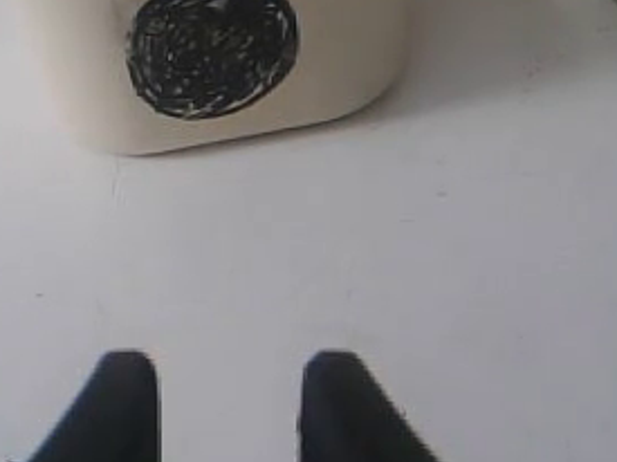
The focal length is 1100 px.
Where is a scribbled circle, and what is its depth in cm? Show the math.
Location: (214, 39)
Edges: (130, 74), (294, 19)
Size in the image = √((294 - 130)² + (74 - 19)²) = 173 px
Actual size ≈ 6.9 cm
Distance from the camera = focal length × actual size / size in the image = 1100 × 6.9 / 173 = 43.9 cm
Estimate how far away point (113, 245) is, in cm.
43.2
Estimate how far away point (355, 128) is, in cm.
47.4
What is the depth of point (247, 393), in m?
0.357
